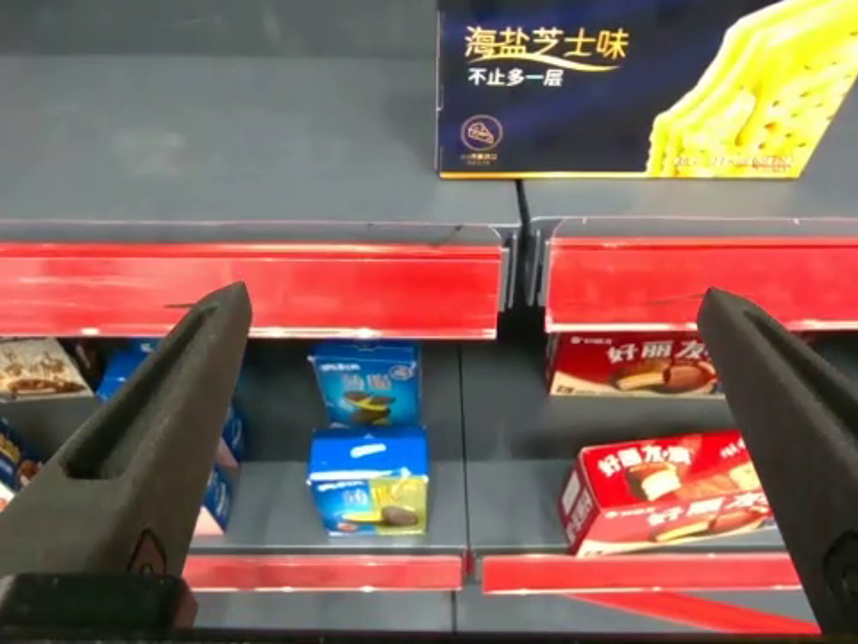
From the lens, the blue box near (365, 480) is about 48.2 centimeters away.
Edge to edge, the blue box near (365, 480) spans 9.9 centimeters.
